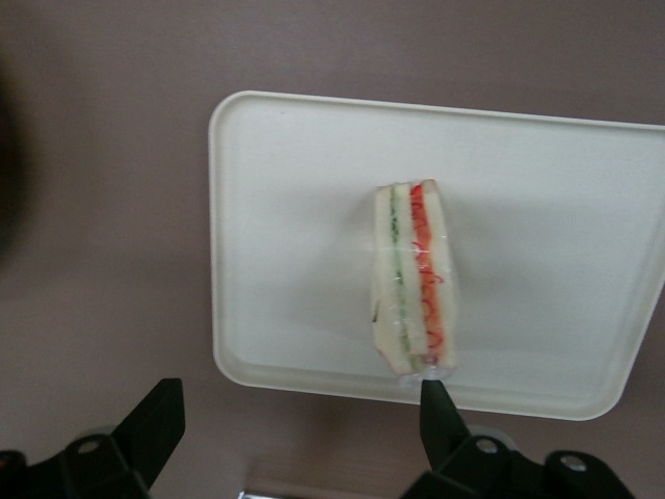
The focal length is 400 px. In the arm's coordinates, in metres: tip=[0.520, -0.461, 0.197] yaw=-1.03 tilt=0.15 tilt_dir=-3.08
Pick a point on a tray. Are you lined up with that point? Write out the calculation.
Tray: pixel (540, 187)
Spot straight below the gripper: (335, 248)
Gap right in the picture ~ 0.166 m
Gap up in the picture ~ 0.053 m
Picture right, in the arm's axes = (cos(yaw), sin(yaw)) = (cos(-1.03), sin(-1.03)) = (0.515, -0.857)
Picture up, in the arm's axes = (-sin(yaw), cos(yaw)) = (0.857, 0.515)
Move = gap right * picture right + gap up * picture up = 0.166 * (0.515, -0.857) + 0.053 * (0.857, 0.515) = (0.131, -0.115) m
Target = tip + move = (0.520, -0.461) + (0.131, -0.115) = (0.651, -0.576) m
Distance to move = sqrt(0.131**2 + (-0.115)**2) = 0.174 m
Lined up (within 0.02 m)? 0.174 >= 0.02, so no
